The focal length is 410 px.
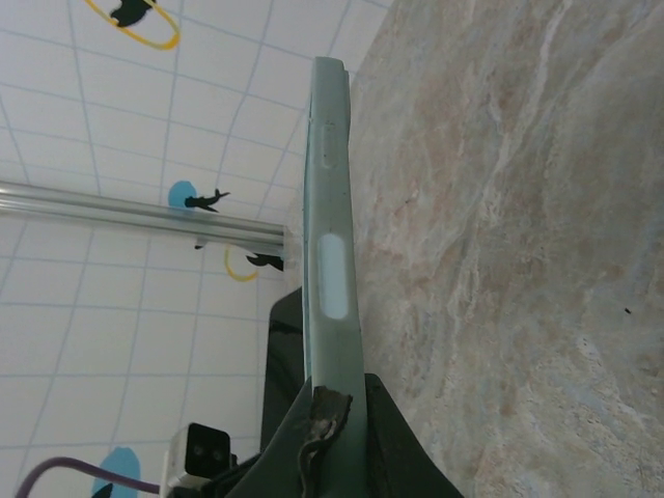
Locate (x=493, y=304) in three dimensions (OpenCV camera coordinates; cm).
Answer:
(8.2, 2.9, 21.1)

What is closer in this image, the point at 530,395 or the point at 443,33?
the point at 530,395

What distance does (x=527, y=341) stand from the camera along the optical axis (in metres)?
0.188

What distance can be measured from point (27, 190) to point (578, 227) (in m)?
0.690

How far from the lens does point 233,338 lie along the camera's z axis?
618mm

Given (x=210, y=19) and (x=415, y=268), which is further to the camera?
(x=210, y=19)

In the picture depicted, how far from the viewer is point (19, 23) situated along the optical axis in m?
0.393

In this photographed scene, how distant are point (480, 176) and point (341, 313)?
180 mm

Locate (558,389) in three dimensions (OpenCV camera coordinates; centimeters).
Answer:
(9.4, 5.9, 16.9)

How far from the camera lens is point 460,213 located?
247mm

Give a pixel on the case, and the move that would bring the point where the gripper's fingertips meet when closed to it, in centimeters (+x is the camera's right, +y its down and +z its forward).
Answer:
(330,208), offset (-0.3, -4.5, 0.1)

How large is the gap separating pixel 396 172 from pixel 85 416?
481mm

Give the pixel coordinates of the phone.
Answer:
(279, 352)

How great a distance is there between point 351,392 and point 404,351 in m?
0.216

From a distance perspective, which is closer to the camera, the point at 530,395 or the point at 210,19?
the point at 530,395

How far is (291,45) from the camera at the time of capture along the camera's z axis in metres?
0.431

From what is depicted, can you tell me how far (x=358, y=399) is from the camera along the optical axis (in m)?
0.076

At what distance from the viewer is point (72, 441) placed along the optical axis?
48.1cm

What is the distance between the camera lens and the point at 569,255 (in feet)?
0.569
